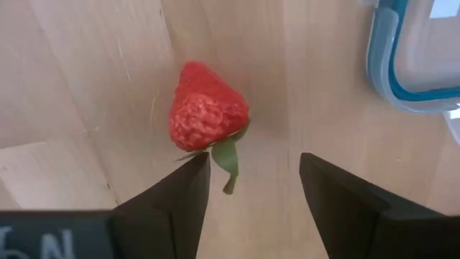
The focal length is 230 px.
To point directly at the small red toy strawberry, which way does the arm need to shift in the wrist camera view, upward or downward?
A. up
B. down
A. up
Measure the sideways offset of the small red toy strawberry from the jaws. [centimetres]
1.6 centimeters left
